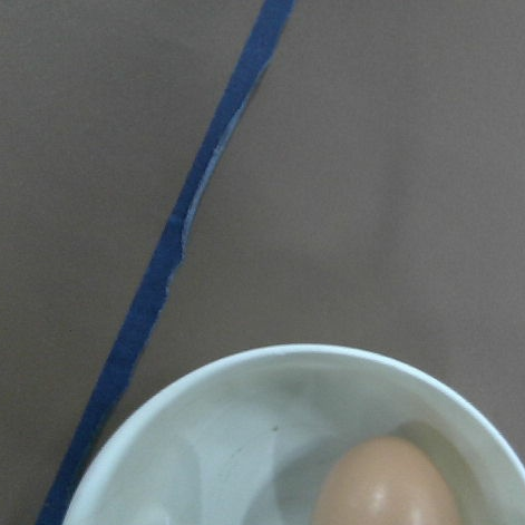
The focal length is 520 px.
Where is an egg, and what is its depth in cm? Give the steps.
Location: (386, 489)
Edges: (323, 485), (447, 485)
Span in pixels = 447 - 323 = 124 px
Actual span: about 3.7 cm
Depth = focal length * actual span / span in pixels = 520 * 3.7 / 124 = 15.5 cm
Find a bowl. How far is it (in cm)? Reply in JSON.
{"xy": [230, 451], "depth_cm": 16.8}
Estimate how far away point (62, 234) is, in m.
0.174
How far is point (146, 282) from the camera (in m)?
0.174
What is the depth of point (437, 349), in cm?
17.6
